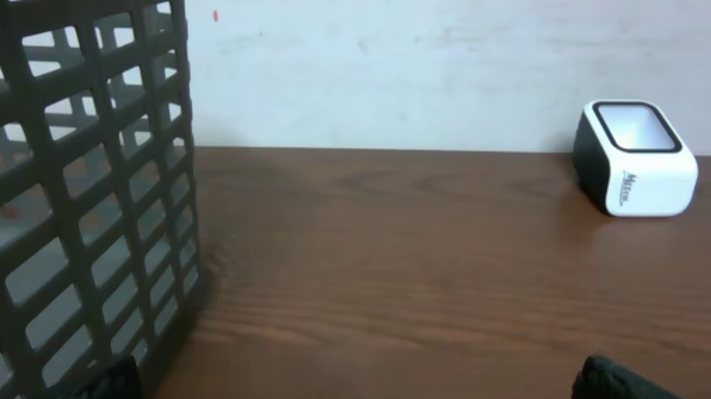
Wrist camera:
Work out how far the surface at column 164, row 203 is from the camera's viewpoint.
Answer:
9.9 in
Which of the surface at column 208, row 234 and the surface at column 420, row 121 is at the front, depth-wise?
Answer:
The surface at column 208, row 234
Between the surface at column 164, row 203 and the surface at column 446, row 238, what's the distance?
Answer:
10.8 in
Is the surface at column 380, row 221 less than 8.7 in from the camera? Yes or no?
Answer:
No
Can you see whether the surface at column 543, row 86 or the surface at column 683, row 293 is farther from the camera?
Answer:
The surface at column 543, row 86
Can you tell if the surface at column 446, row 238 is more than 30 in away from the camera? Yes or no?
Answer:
No
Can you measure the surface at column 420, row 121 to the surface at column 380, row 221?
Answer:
7.9 in
